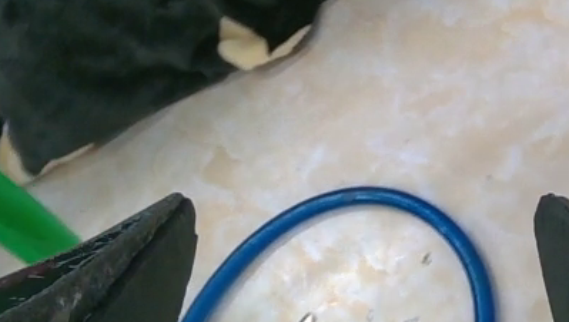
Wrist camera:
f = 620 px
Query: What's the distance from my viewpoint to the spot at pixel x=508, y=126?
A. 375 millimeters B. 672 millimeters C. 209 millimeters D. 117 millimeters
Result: A. 375 millimeters
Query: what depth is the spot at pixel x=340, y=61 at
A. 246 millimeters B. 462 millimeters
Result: B. 462 millimeters
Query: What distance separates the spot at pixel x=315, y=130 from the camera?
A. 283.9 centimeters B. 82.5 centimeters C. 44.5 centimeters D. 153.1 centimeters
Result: C. 44.5 centimeters
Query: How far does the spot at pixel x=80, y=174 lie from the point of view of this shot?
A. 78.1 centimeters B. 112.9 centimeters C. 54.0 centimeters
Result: C. 54.0 centimeters
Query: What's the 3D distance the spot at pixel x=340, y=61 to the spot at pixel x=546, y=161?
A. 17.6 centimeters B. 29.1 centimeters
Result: A. 17.6 centimeters
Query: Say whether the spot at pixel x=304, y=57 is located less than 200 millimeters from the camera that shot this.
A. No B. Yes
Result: A. No
